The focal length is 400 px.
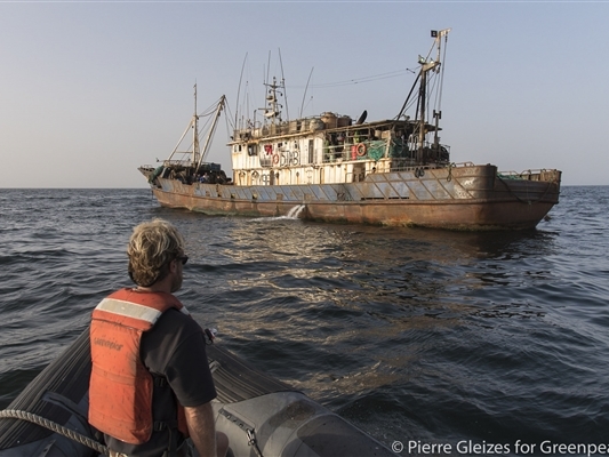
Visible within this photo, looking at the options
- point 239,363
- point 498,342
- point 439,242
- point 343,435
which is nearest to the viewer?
point 343,435

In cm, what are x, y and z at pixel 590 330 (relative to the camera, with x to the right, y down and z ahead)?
(463, 166, 672)

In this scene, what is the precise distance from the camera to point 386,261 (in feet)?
39.8

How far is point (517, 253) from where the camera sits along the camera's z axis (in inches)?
542

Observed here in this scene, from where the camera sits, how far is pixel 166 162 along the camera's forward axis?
112ft

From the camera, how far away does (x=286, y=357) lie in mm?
5464

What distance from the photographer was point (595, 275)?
11.0 metres

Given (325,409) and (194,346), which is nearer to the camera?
(194,346)

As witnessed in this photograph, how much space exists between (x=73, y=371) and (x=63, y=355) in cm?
35

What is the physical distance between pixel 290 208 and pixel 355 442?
2056 centimetres

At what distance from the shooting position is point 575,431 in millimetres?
4019

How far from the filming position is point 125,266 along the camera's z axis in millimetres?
12000

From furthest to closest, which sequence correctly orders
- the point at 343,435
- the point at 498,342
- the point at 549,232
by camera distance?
the point at 549,232 > the point at 498,342 > the point at 343,435

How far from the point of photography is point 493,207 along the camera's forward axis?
54.3 feet

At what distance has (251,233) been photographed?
18409 mm

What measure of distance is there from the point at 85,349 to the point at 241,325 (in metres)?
3.37

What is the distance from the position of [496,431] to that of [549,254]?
1173 cm

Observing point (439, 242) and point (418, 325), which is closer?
point (418, 325)

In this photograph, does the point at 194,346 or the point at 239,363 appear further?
the point at 239,363

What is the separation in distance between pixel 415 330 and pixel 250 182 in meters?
22.3

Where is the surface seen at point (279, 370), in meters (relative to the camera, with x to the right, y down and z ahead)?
(-0.32, 1.80, 5.09)

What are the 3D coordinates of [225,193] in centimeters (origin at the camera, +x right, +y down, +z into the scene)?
(-520, -230, 2639)

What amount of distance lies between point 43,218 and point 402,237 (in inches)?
929
